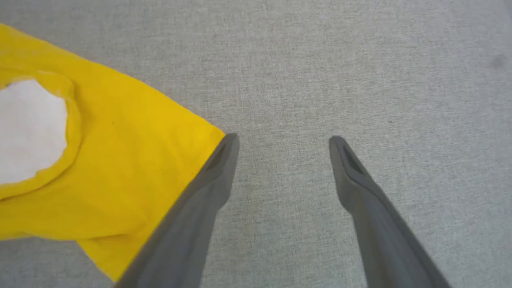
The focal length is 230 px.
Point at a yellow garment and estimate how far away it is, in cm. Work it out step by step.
Pixel: (95, 200)
Edge pixels: (36, 236), (105, 67)
Size in pixels = sqrt((105 - 36)^2 + (236 - 67)^2) = 183 px
Physical size ≈ 10.9 cm
Distance from the camera = focal length * physical size / size in pixels = 230 * 10.9 / 183 = 13.7 cm
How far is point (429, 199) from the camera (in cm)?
16.6
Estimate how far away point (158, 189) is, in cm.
14.0
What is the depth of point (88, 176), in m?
0.14
